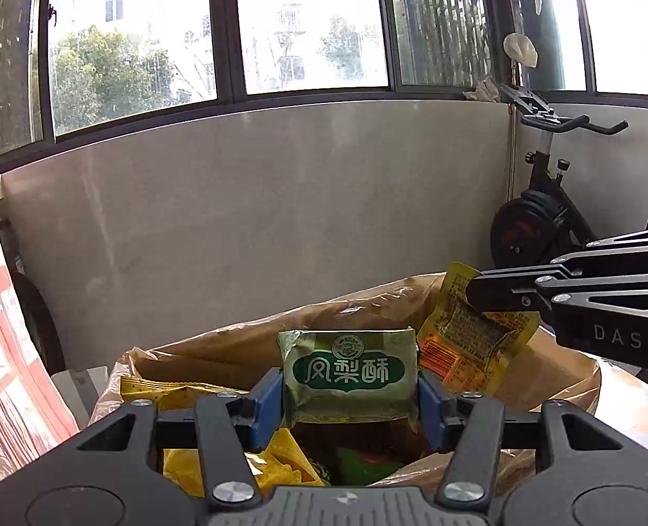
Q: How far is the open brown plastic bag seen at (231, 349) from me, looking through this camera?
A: Approximately 31.5 centimeters.
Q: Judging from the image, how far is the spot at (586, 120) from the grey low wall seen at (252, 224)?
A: I get 122.6 centimeters.
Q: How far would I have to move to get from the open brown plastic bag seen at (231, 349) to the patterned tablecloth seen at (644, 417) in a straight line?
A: It's about 53.2 centimeters.
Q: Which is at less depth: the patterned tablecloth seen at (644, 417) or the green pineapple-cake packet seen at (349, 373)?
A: The closer one is the green pineapple-cake packet.
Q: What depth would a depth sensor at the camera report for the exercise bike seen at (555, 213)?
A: The exercise bike seen at (555, 213) sits about 137.5 centimeters away.
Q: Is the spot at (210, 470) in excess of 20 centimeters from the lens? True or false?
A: false
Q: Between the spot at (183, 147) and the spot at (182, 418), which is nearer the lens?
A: Should be the spot at (182, 418).
